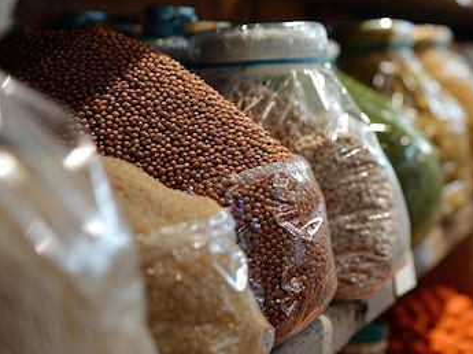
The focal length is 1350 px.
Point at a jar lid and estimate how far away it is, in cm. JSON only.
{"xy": [262, 43], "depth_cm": 130.3}
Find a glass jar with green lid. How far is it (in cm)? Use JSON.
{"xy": [317, 136], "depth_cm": 132.1}
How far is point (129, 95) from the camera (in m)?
1.165
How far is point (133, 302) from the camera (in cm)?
99.1
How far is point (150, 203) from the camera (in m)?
1.093
